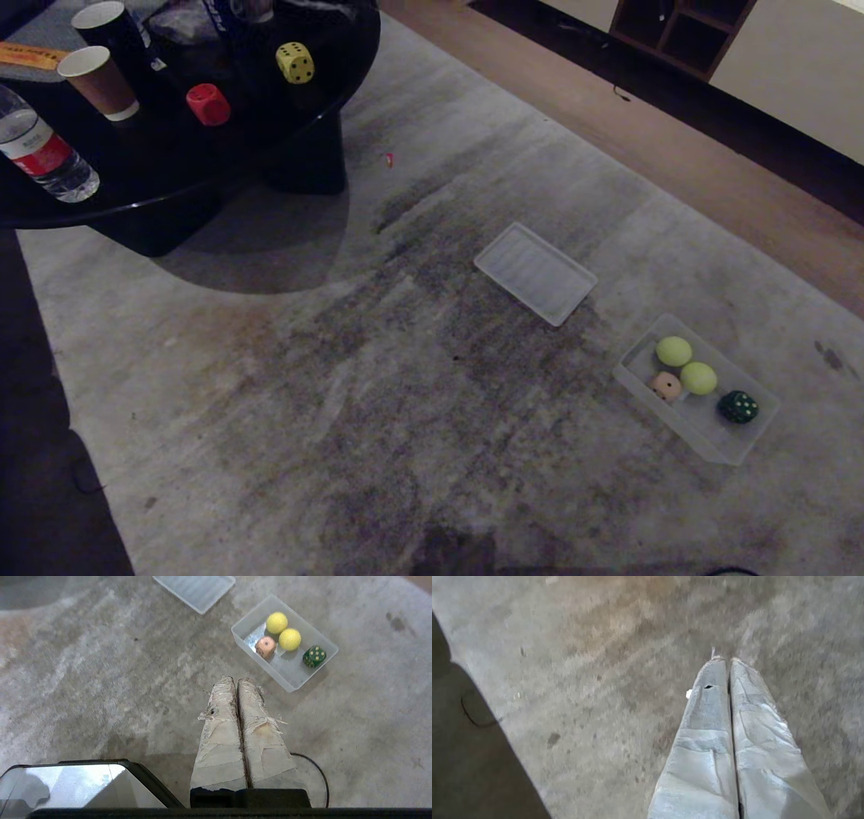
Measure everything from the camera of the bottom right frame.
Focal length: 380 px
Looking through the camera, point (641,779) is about 67.4 cm away.
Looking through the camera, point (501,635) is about 80.0 cm away.
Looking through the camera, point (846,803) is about 61.7 cm away.
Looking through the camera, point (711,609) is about 76.2 cm away.
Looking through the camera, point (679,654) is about 73.9 cm away.
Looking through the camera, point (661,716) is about 70.5 cm away.
